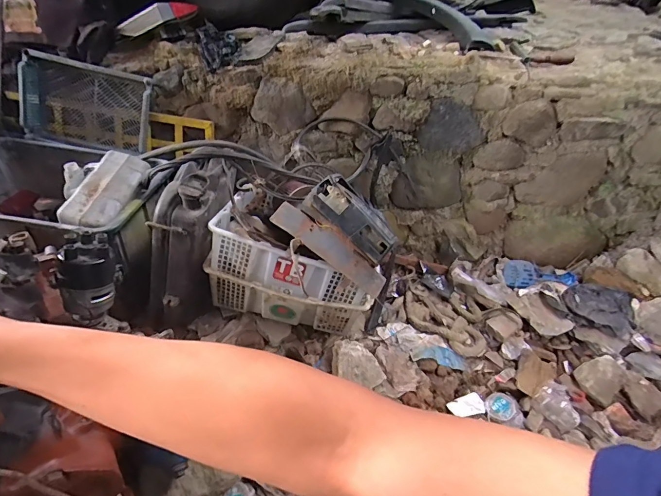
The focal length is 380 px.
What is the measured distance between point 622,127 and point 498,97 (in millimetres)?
345

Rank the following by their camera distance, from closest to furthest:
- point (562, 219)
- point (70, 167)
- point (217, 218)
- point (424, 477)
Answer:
1. point (424, 477)
2. point (217, 218)
3. point (70, 167)
4. point (562, 219)

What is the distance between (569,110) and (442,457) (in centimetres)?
121.2

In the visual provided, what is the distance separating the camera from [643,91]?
103.6cm

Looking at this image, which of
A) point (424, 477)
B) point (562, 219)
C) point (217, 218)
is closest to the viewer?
point (424, 477)

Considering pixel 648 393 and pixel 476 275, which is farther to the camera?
pixel 476 275

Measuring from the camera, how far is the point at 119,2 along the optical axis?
4.186 feet

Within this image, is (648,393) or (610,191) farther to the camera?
(610,191)

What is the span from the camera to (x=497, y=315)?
1233 millimetres

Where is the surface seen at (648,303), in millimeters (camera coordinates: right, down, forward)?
(968, 170, 1150)

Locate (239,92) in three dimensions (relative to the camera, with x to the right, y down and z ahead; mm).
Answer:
(-290, -497, 1208)

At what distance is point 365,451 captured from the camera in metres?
0.222

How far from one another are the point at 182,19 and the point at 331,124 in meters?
0.612

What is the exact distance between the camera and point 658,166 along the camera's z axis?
1131mm

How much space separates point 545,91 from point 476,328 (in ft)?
2.386

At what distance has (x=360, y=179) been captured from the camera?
4.258 ft

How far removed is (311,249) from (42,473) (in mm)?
658

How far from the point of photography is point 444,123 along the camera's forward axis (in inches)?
46.53

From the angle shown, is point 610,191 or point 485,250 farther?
point 485,250

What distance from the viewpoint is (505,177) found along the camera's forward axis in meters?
1.255

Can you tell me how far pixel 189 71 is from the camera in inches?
47.73

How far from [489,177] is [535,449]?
46.36 inches

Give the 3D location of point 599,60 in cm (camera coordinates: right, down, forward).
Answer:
(77.2, -53.7, 108.2)
